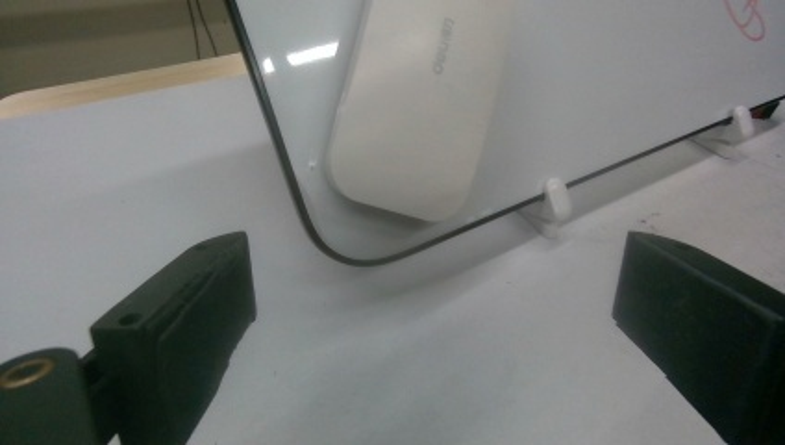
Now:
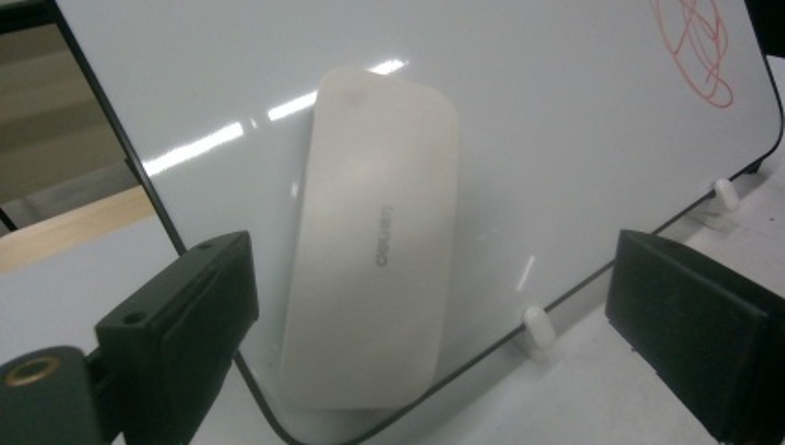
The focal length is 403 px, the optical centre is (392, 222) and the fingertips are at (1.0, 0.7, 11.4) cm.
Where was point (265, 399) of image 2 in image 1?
[304, 201]
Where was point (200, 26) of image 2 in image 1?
out of view
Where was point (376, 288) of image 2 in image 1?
[429, 95]
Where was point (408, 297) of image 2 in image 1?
[455, 112]
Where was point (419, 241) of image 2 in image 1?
[473, 61]
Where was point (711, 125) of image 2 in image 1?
[741, 55]
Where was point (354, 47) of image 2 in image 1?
out of view
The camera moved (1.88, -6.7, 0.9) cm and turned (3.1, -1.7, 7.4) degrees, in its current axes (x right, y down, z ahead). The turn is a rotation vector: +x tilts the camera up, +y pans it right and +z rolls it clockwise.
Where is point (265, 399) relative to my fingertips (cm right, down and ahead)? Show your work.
Same point in image 1: (304, 201)
Lens distortion: small
Corrected for the turn = (304, 201) rotated by (-3.1, 1.7, -7.4) degrees = (316, 233)
Parallax in y = 233 − 399 = -166 px
Pixels from centre = 233 − 222 = 11 px
Depth = (focal length × move down − pixels from centre × move ahead) / parallax = (403 × (-6.7) − 11 × 0.9) / (-166) = (-2700.1 − 9.9) / (-166) = -2710 / (-166) = 16.3 cm
Right of the camera = (x − centre x) × depth / focal length = (265 − 392) × 16.3 / 403 = -5.1 cm
Down from the camera = (y − centre y) × depth / focal length = (399 − 222) × 16.3 / 403 = 7.2 cm
From the fingertips = (right, down, depth) − fingertips = (-5.1, 7.2, 16.3) − (1.0, 0.7, 11.4) = (-6.1, 6.5, 4.9) cm
Between the fingers? no
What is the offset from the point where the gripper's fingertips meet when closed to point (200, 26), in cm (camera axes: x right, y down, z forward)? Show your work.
Same point in image 1: out of view, so can't triangulate
Depth ≈ 15.8 cm
Right of the camera = (x − centre x) × depth / focal length = (200 − 392) × 15.8 / 403 = -7.5 cm
Down from the camera = (y − centre y) × depth / focal length = (26 − 222) × 15.8 / 403 = -7.7 cm
From the fingertips = (right, down, depth) − fingertips = (-7.5, -7.7, 15.8) − (1.0, 0.7, 11.4) = (-8.5, -8.4, 4.4) cm
Between the fingers? no
